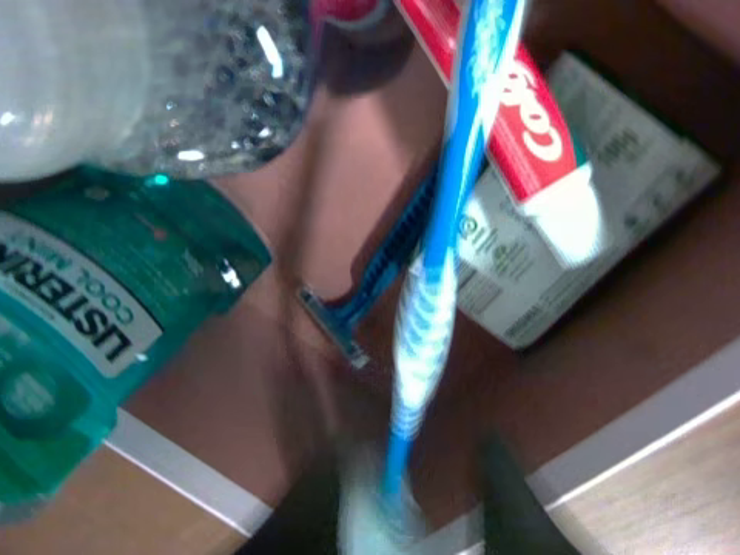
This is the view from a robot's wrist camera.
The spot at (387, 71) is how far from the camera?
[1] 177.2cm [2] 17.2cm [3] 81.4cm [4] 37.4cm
[2] 17.2cm
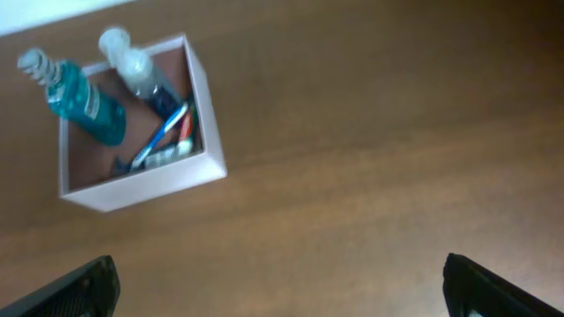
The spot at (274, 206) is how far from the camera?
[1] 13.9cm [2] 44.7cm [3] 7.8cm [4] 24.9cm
[2] 44.7cm
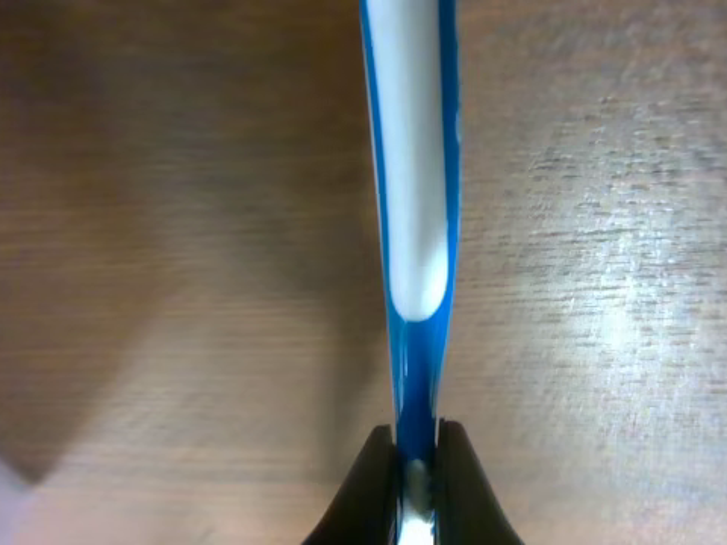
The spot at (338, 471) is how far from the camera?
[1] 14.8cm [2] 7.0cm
[1] 14.8cm
